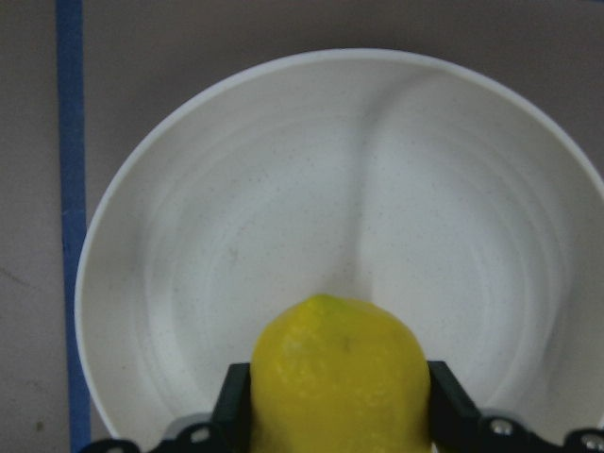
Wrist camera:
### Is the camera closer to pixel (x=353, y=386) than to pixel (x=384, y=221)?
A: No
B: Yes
B

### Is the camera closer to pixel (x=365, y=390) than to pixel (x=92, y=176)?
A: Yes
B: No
A

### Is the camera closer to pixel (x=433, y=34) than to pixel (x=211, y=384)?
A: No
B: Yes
B

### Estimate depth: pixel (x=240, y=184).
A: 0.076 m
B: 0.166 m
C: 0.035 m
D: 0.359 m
B

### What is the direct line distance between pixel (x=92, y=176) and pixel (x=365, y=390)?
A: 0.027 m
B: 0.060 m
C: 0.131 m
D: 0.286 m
C

